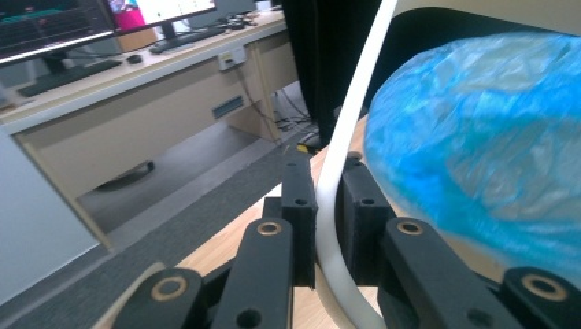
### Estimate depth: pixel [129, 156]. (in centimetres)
140.8 centimetres

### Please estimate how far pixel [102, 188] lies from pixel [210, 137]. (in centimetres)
77.9 centimetres

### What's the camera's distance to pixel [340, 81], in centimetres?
177.6 centimetres

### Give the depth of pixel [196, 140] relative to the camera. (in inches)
87.6 inches

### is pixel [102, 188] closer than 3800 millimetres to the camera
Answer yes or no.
yes

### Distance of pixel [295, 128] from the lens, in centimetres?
212.0 centimetres

